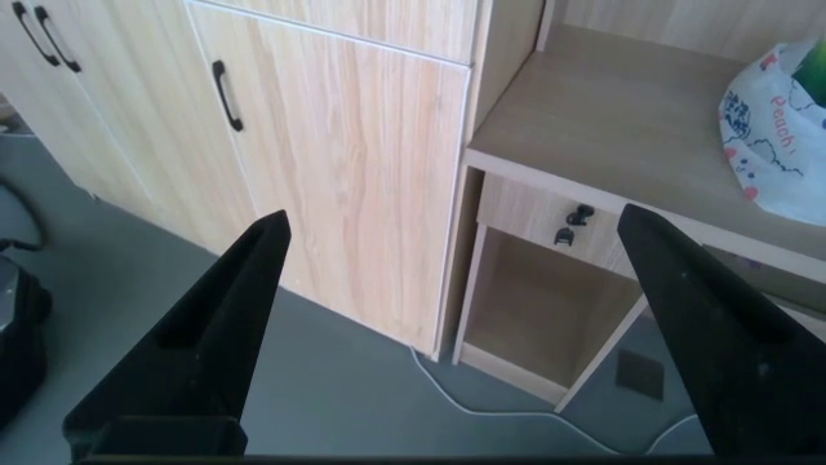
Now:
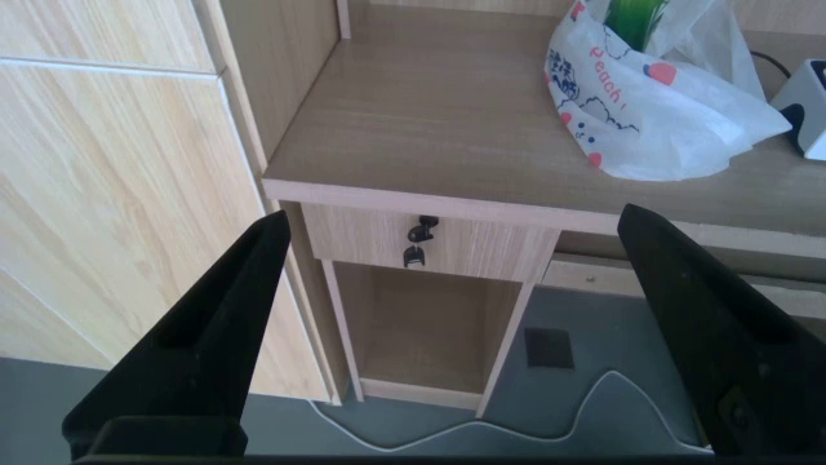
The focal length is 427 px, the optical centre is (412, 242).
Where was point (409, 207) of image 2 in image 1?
[575, 195]
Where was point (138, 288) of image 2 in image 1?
[329, 214]
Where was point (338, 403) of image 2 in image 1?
[436, 359]
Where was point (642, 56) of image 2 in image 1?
[823, 111]
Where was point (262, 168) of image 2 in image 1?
[467, 140]
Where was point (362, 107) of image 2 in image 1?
[548, 110]
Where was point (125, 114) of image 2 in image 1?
[390, 82]
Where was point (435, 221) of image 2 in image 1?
[591, 212]
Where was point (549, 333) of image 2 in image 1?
[644, 361]
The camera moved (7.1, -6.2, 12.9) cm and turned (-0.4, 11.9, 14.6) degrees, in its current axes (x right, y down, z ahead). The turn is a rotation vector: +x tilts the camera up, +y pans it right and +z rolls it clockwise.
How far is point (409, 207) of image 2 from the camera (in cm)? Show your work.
In image 1: (575, 195)
Lens distortion: small
Corrected for the turn = (575, 195) rotated by (0.4, -11.9, -14.6) degrees = (464, 168)
Shift in x = 464 - 409 = 55 px
Pixels from centre = 464 - 412 = 52 px
Depth = (focal length · move right - pixels from centre · move ahead) / shift = (427 · 7.1 - 52 · 12.9) / 55 = (3031.7 - 670.8) / 55 = 2360.9 / 55 = 42.9 cm
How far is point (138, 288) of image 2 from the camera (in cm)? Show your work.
In image 1: (329, 214)
Lens distortion: small
Corrected for the turn = (329, 214) rotated by (0.4, -11.9, -14.6) degrees = (227, 244)
Shift in x = 227 - 138 = 89 px
Pixels from centre = 227 - 412 = -185 px
Depth = (focal length · move right - pixels from centre · move ahead) / shift = (427 · 7.1 - (-185) · 12.9) / 89 = (3031.7 - (-2386.5)) / 89 = 5418.2 / 89 = 60.9 cm
